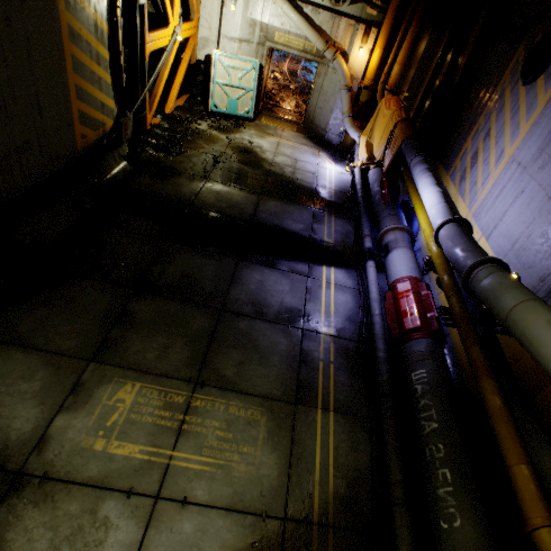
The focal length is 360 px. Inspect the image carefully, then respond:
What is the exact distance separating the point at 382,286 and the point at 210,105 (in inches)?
374

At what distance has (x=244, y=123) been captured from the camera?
44.5ft

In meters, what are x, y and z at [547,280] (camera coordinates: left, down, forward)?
(-3.91, 0.07, 4.88)

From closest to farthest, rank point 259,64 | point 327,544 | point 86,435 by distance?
point 327,544 → point 86,435 → point 259,64

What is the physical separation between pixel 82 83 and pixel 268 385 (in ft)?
21.7

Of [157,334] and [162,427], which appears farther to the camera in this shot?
[157,334]

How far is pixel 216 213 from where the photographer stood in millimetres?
8757

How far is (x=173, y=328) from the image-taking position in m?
6.01

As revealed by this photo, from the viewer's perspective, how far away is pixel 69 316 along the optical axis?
19.0 ft

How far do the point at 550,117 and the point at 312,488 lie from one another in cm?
679

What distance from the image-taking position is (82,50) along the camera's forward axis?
687 cm

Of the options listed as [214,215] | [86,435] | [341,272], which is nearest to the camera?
[86,435]

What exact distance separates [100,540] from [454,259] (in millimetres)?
5543

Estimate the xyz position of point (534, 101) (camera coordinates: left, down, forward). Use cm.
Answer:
(-466, -312, 608)

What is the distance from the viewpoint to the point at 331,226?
948 cm

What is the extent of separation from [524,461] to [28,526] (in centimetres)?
503

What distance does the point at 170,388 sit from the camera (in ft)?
17.2

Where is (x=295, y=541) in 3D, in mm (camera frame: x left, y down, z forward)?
(-239, 3047, 4158)

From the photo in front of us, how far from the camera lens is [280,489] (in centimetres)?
453

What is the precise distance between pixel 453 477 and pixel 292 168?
31.5 feet

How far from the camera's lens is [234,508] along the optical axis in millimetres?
4292

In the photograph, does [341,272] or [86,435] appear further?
[341,272]

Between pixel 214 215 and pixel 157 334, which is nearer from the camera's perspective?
pixel 157 334
